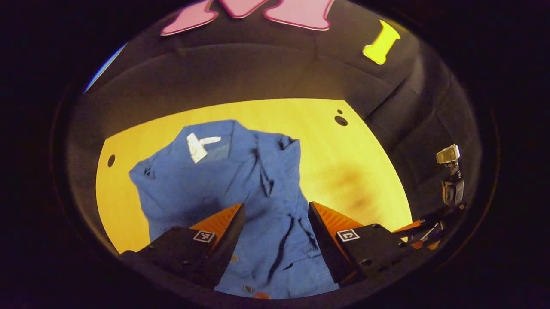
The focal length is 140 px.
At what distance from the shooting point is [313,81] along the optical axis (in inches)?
13.96

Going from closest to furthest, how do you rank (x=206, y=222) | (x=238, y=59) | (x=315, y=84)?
(x=206, y=222), (x=238, y=59), (x=315, y=84)

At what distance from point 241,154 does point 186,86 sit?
0.231 m

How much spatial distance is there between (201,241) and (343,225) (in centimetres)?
10.0

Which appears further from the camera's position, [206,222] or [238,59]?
[238,59]

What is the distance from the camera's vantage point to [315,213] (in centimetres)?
11.2

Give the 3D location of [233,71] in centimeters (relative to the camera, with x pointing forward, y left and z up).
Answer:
(24.3, 9.4, 22.5)

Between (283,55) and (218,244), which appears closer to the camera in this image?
(218,244)

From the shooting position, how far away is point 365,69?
289 mm

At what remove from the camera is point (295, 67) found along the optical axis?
28.2 cm

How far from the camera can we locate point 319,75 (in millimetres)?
330

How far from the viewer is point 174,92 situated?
0.732ft

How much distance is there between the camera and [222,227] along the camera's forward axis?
3.63 inches

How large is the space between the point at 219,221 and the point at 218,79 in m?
0.321

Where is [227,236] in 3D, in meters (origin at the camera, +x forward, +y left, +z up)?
(0.083, 0.035, -0.067)

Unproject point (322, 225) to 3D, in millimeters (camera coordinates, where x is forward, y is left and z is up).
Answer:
(88, -36, -59)

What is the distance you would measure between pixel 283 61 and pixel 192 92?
0.237m

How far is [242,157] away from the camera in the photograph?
0.279 m

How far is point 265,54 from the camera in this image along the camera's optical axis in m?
0.221

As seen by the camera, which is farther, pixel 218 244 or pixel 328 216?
pixel 328 216

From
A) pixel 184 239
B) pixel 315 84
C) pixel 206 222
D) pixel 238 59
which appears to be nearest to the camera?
pixel 184 239

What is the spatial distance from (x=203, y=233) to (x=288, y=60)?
1.262 ft

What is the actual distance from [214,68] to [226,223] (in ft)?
1.050
